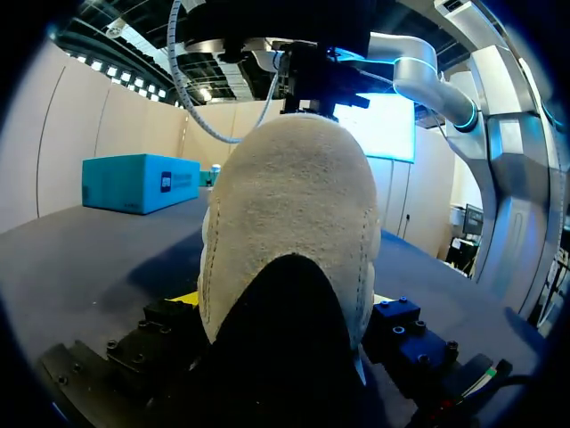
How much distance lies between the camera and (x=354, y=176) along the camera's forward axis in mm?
82

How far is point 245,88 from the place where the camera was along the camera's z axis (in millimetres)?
4158

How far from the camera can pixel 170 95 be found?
12.989ft

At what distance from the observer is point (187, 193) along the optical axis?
1.947 feet

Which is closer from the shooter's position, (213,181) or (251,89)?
(213,181)

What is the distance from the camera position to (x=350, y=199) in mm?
80

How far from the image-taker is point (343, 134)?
8.5 cm

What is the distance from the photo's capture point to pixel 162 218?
0.344 metres

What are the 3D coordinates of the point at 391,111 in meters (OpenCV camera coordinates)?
(0.961, -0.947, 1.282)

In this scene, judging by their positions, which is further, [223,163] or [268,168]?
[223,163]

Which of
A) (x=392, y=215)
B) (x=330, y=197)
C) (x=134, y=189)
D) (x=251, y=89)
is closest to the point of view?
(x=330, y=197)

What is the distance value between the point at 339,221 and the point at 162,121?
9.631 ft

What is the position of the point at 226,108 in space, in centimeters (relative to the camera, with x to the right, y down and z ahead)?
(-80.0, -154.2, 224.0)

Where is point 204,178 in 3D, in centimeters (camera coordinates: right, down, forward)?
(-80.7, -40.1, 177.5)

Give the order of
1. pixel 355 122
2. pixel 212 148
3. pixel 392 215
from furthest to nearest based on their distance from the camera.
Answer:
pixel 212 148
pixel 392 215
pixel 355 122

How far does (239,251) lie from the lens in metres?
0.077

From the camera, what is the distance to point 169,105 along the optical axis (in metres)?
2.023

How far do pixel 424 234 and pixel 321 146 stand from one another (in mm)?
2773

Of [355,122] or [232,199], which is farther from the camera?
[355,122]

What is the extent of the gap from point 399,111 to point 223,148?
84.70 inches

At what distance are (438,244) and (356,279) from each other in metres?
2.998

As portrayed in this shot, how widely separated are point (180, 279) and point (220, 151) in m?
2.515

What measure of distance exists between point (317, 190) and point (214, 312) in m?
0.071
